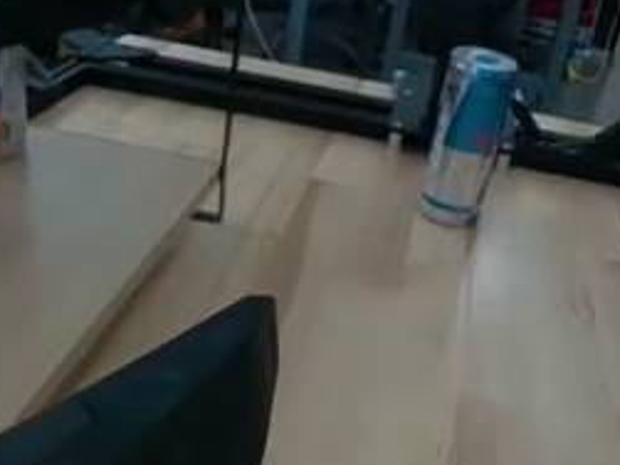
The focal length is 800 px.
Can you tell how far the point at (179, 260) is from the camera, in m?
About 0.550 metres.

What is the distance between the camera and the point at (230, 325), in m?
Close to 0.095 metres.

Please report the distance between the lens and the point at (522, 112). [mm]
Roughly 798 millimetres.

